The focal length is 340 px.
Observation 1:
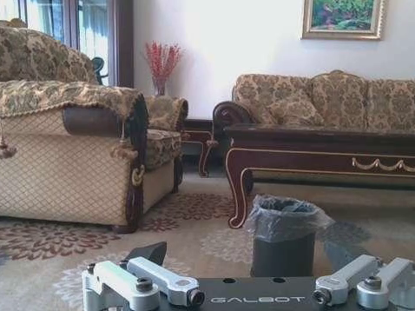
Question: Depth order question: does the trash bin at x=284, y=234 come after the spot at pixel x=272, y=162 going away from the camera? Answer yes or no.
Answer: No.

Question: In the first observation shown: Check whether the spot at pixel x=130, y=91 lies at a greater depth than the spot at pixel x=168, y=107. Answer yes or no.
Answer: No.

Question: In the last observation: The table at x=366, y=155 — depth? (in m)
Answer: 1.54 metres.

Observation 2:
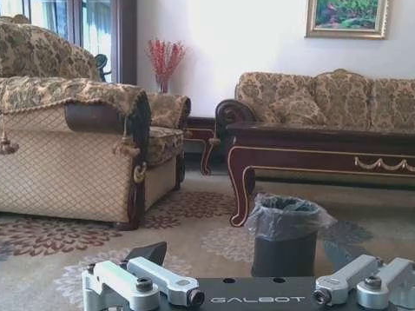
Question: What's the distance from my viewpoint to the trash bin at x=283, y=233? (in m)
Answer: 1.07 metres.

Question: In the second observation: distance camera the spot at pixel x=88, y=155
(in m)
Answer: 1.56 metres.

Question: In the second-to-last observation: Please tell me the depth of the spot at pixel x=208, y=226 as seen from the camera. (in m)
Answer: 1.69 metres.

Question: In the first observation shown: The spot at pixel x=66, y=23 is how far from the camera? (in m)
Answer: 3.39 metres.

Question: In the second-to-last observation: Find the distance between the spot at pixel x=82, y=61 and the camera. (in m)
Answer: 2.26 metres.

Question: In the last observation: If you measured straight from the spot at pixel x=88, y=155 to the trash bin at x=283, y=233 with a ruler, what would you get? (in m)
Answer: 0.95 metres.

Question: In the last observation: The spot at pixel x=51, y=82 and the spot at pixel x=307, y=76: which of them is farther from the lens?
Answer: The spot at pixel x=307, y=76.

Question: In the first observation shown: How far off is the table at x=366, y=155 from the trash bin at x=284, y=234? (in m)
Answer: 0.73 metres.

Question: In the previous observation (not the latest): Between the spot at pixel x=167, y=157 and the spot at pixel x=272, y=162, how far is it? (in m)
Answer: 0.61 metres.

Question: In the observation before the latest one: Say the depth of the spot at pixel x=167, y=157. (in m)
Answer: 1.92 metres.

